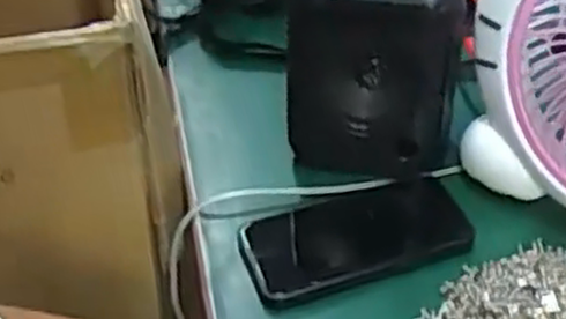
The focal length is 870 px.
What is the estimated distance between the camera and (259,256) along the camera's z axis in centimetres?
55.2

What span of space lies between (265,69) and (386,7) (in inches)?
7.69

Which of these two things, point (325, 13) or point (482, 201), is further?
point (482, 201)

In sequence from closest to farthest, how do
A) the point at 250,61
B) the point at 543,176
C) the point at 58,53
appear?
the point at 58,53
the point at 543,176
the point at 250,61

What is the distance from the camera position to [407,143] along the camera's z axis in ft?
1.999

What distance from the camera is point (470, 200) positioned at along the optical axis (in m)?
0.612

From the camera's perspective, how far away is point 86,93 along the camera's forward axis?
523 mm

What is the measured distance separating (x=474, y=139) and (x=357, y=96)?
8.7 centimetres

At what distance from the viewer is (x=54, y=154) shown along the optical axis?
545 millimetres

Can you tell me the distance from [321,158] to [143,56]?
0.495 feet

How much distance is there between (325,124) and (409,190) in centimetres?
7.4

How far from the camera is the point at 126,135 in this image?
1.831 feet

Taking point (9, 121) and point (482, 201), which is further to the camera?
point (482, 201)

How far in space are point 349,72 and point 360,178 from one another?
0.265 feet

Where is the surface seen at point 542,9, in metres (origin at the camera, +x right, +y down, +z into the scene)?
(0.158, -0.091, 0.514)

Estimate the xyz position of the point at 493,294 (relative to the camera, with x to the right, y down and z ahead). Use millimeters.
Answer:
(128, 82, 529)

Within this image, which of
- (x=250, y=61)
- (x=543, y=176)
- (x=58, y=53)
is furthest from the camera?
(x=250, y=61)

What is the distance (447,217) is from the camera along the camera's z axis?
588 millimetres

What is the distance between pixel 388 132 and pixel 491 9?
4.45 inches

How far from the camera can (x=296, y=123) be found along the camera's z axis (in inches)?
23.94

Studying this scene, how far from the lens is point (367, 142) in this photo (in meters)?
0.611

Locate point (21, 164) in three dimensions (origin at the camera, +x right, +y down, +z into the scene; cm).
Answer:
(-15.1, 0.2, 54.3)

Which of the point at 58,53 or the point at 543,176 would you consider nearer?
the point at 58,53
